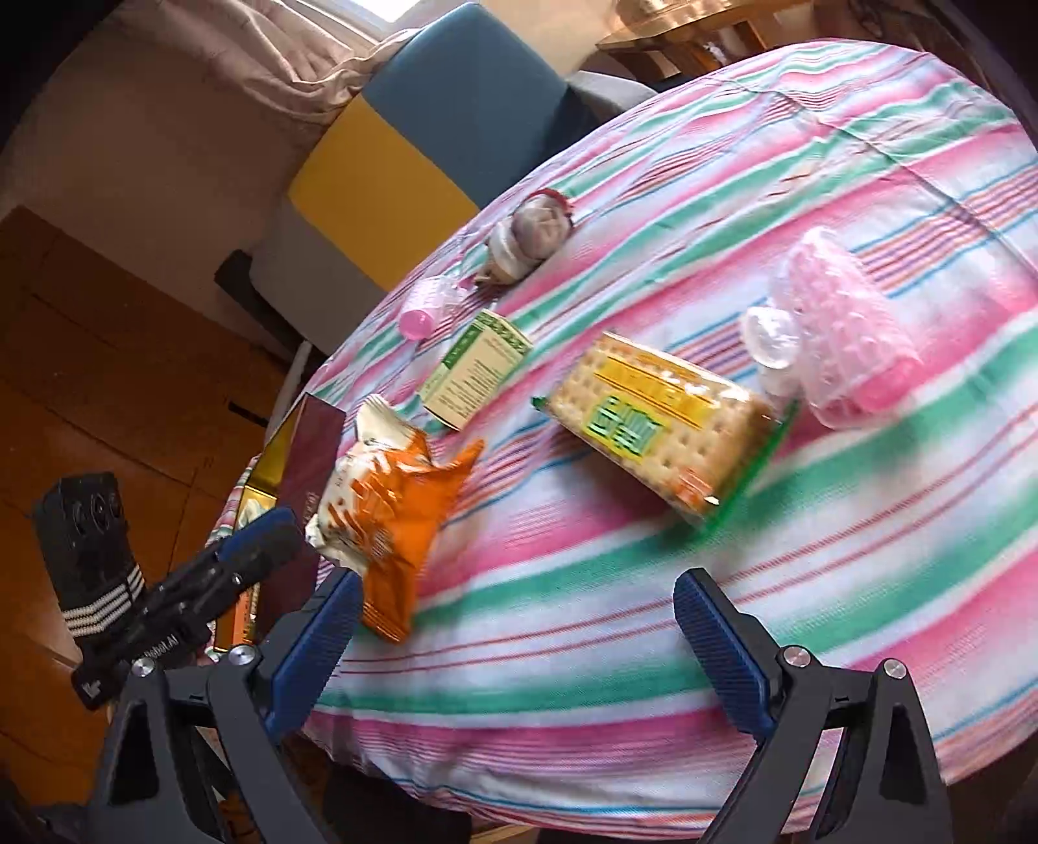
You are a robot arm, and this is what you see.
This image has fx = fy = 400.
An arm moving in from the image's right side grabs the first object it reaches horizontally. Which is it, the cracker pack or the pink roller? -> the pink roller
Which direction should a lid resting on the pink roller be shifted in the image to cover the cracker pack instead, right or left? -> left
